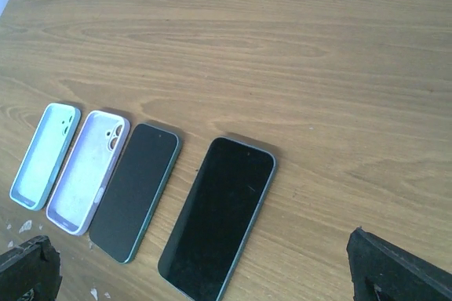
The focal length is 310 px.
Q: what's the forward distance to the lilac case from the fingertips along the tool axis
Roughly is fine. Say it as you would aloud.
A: Twenty-six centimetres
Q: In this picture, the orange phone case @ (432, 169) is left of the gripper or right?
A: No orange phone case visible
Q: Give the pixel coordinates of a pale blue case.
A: (44, 154)
